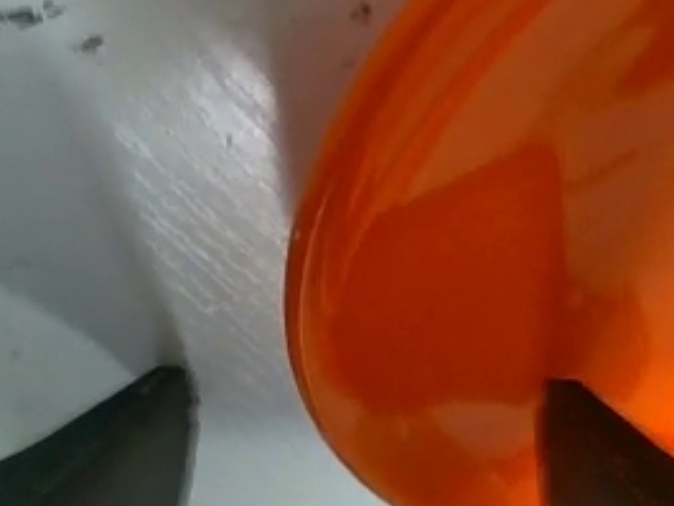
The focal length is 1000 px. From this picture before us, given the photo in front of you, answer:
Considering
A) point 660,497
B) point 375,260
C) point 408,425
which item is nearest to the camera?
point 660,497

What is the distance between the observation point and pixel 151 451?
0.129 m

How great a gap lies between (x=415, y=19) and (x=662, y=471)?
52mm

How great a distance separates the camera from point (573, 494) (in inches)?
4.40

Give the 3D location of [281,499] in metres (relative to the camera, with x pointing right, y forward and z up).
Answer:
(-0.010, 0.177, -0.044)

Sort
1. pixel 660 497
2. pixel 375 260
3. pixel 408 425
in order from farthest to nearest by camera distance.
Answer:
1. pixel 408 425
2. pixel 375 260
3. pixel 660 497

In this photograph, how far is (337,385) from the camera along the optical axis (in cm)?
12.6

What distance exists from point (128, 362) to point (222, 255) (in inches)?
1.04

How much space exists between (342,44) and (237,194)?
0.081 ft

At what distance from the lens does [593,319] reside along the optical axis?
0.443 ft

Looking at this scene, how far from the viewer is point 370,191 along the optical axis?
0.107m

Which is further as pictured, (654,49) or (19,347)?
(19,347)

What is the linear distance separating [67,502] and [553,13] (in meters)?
0.067

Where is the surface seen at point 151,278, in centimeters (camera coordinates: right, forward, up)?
(-2.4, 13.2, -0.3)

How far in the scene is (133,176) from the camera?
0.391ft

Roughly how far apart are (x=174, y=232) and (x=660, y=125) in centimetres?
6.0

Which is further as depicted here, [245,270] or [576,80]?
[245,270]

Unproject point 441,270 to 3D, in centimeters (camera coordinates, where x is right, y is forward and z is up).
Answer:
(1.3, 12.2, -0.2)

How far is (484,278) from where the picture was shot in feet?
0.411

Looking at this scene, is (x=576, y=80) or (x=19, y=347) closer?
(x=576, y=80)

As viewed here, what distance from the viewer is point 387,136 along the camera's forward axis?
0.103 meters

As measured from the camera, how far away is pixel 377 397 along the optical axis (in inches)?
5.20

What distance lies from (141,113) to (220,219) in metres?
0.018
